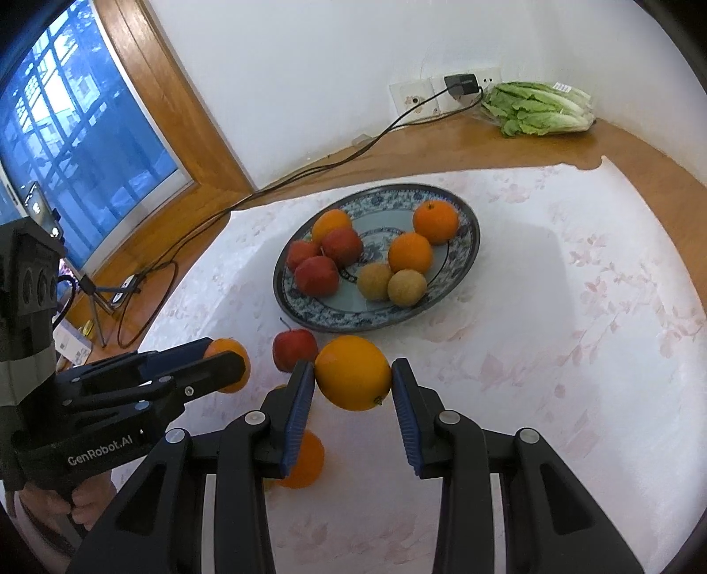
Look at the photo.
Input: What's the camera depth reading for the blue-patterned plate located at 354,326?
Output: 176 millimetres
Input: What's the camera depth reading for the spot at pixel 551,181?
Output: 211 millimetres
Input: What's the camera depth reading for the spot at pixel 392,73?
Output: 392 millimetres
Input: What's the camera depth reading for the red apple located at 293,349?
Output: 165 millimetres
